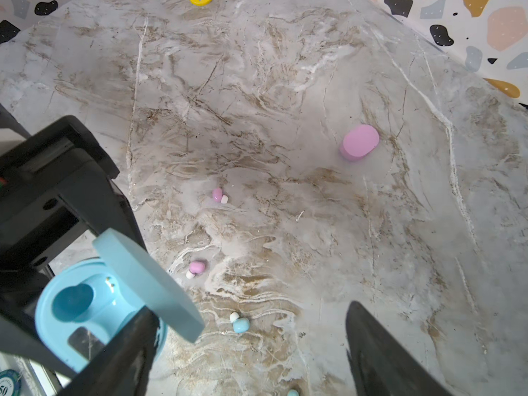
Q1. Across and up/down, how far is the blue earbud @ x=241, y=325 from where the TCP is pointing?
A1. left 0.013 m; down 0.208 m

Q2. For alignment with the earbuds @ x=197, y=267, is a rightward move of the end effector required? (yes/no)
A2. no

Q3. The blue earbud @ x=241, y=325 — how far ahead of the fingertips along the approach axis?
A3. 0.134 m

